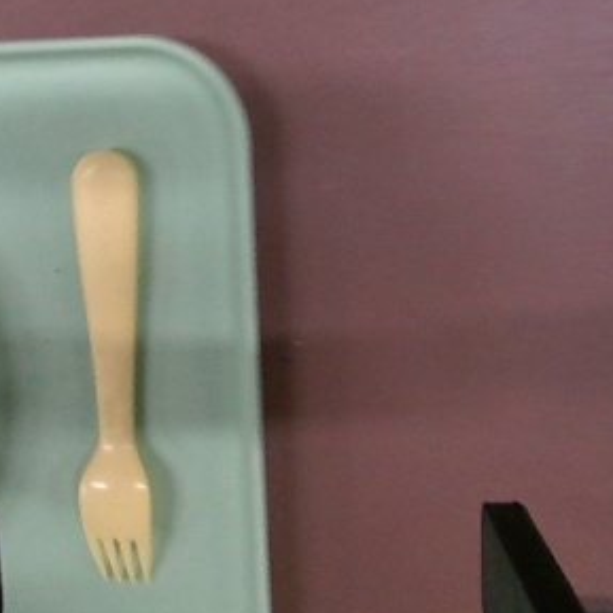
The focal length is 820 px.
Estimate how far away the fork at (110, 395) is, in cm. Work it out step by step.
Actual span ≈ 15.2 cm
Edge pixels: (101, 151), (118, 579)
Apparent span = √((118 - 101)² + (579 - 151)²) = 428 px
Depth = focal length × actual span / apparent span = 820 × 15.2 / 428 = 29.1 cm
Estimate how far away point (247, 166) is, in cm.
26.0
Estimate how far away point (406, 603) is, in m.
0.287
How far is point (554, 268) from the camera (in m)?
0.262
